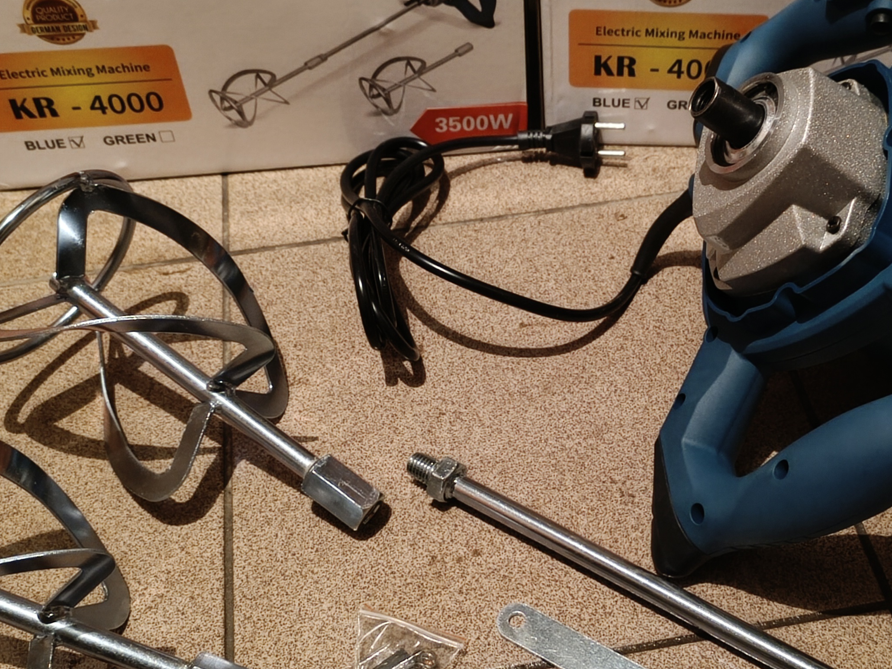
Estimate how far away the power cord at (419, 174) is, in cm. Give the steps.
Opposite edges: (350, 263), (691, 191)
Physical size: about 20.1 cm
Size in the image = sqrt((691 - 350)^2 + (263 - 191)^2) = 349 px
Focal length: about 1220 px
Distance = focal length * physical size / size in the image = 1220 * 20.1 / 349 = 70.3 cm
